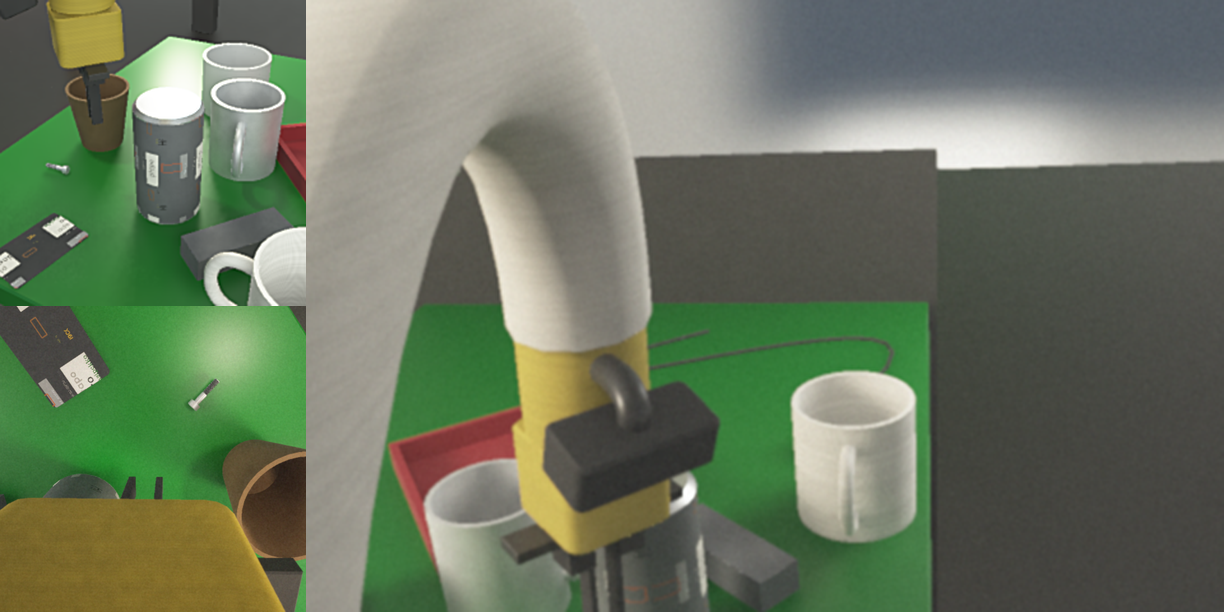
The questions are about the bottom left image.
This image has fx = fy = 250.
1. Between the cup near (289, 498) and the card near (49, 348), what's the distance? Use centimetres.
22.0 cm
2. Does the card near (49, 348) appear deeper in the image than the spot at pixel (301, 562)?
no
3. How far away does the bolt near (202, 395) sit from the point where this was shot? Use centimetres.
19.4 cm
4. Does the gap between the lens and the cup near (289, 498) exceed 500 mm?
no
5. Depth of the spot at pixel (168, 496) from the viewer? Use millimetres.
229 mm
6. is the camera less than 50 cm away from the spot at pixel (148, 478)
yes
